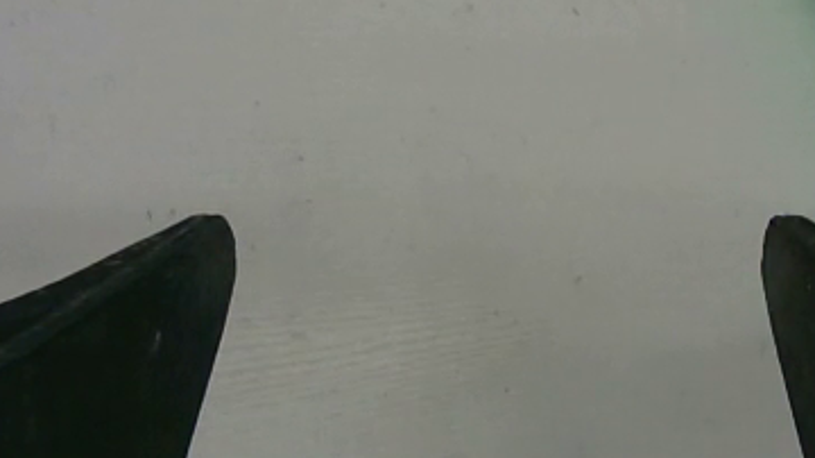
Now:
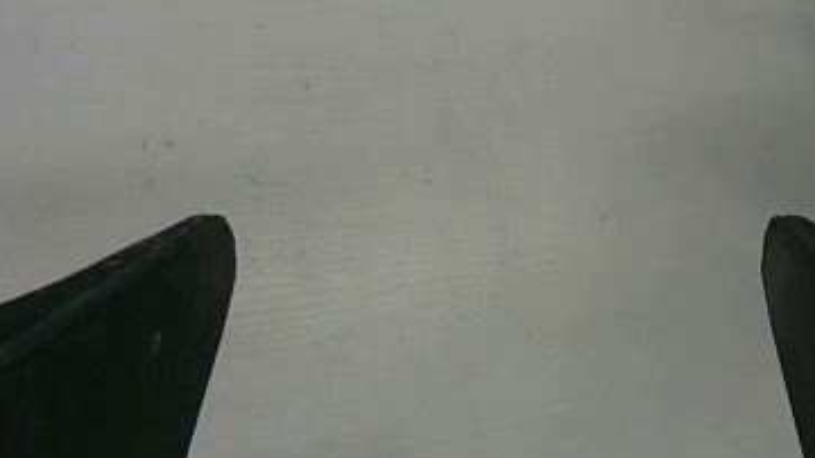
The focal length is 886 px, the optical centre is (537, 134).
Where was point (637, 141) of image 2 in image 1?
[609, 208]
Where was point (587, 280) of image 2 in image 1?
[562, 338]
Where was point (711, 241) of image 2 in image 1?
[681, 301]
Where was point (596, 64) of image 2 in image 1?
[570, 136]
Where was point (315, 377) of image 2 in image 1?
[305, 431]
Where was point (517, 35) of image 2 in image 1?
[495, 109]
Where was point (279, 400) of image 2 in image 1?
[271, 452]
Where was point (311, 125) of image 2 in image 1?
[303, 195]
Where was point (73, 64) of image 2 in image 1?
[85, 140]
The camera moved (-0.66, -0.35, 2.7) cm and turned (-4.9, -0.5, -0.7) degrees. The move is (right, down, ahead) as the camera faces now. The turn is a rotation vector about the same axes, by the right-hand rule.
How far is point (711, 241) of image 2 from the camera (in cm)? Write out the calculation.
Same point in image 1: (681, 301)
Lens distortion: small
Corrected for the turn = (681, 301) rotated by (4.9, 0.5, 0.7) degrees = (686, 226)
Disparity in x = 686 - 711 = -25 px
Pixels from centre = 686 - 537 = 149 px
Depth = (focal length × move right - pixels from centre × move ahead) / disparity = (886 × (-0.66) - 149 × 2.7) / (-25) = (-584.76 - 402.3) / (-25) = -987.06 / (-25) = 39.5 cm
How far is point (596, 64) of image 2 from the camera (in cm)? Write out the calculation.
Same point in image 1: (570, 136)
Lens distortion: small
Corrected for the turn = (570, 136) rotated by (4.9, 0.5, 0.7) degrees = (578, 60)
Disparity in x = 578 - 596 = -18 px
Pixels from centre = 578 - 537 = 41 px
Depth = (focal length × move right - pixels from centre × move ahead) / disparity = (886 × (-0.66) - 41 × 2.7) / (-18) = (-584.76 - 110.7) / (-18) = -695.46 / (-18) = 38.6 cm
